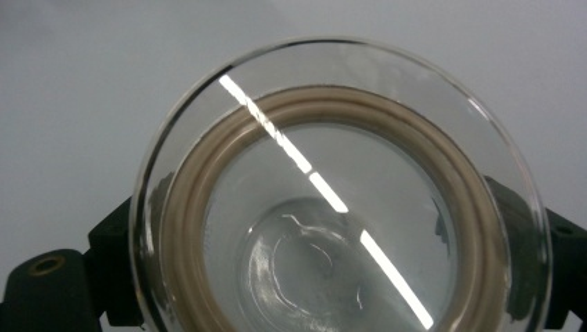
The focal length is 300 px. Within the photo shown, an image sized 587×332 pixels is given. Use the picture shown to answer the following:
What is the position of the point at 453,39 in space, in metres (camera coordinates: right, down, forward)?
(0.121, -0.095, 0.226)

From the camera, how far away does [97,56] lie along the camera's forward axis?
0.22 metres

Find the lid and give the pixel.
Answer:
(339, 201)

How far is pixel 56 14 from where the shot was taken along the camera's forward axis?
23.6 cm

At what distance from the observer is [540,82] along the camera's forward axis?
8.20 inches

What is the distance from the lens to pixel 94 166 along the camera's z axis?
18.0cm

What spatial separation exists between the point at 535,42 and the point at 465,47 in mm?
54

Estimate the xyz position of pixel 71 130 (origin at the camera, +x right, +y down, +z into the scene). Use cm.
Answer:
(-14.1, -2.2, 19.0)

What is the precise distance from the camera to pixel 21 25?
230 millimetres

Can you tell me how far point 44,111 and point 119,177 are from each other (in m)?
0.08

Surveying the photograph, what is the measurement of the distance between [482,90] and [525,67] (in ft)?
0.14

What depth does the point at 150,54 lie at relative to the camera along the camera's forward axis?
0.22 metres

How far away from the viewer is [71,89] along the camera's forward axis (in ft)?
0.67

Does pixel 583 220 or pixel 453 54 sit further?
pixel 453 54

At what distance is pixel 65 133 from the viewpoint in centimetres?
18.9

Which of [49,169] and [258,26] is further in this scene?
[258,26]

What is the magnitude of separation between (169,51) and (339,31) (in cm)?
12.8

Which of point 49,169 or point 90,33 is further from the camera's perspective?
point 90,33
